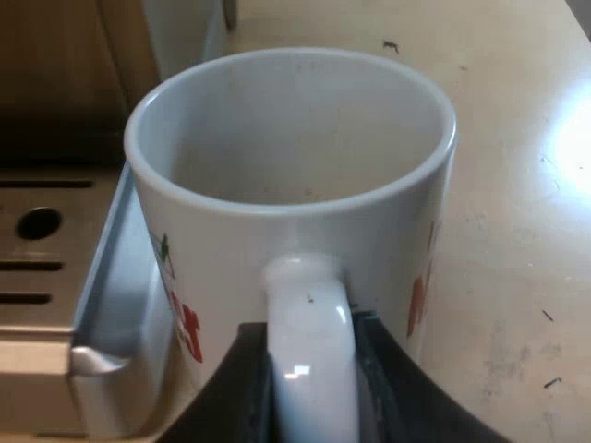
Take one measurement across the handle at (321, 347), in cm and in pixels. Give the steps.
True size ≈ 1.5 cm
Endpoints: (267, 351), (355, 346)
Size in the image = √((355 - 267)² + (351 - 346)²) = 88 px
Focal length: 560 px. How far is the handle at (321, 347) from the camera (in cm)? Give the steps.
Distance from the camera = focal length × true size / size in the image = 560 × 1.5 / 88 = 9.5 cm
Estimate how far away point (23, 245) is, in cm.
23.7
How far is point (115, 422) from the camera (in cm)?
22.3
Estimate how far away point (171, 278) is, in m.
0.145
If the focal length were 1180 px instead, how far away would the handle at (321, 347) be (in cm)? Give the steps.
Distance from the camera = focal length × true size / size in the image = 1180 × 1.5 / 88 = 20.1 cm
